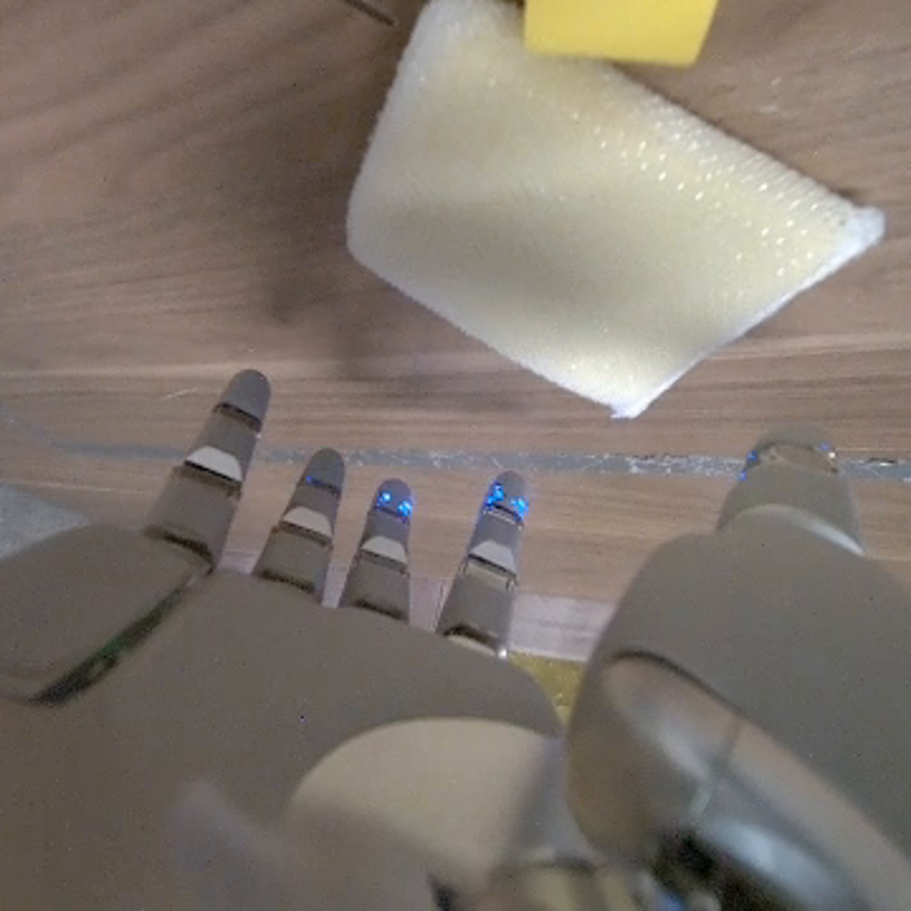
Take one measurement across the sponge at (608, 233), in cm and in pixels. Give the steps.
Actual span ≈ 10.0 cm
Endpoints: (386, 100), (757, 323)
Span in the image = √((757 - 386)² + (323 - 100)²) = 433 px
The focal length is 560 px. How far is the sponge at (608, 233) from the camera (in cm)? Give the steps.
Depth = focal length × actual span / span in the image = 560 × 10.0 / 433 = 12.9 cm
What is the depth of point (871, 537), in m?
0.269
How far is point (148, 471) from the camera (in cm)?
44.4
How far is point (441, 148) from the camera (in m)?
0.121
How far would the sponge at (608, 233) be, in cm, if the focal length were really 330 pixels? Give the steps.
Depth = focal length × actual span / span in the image = 330 × 10.0 / 433 = 7.6 cm
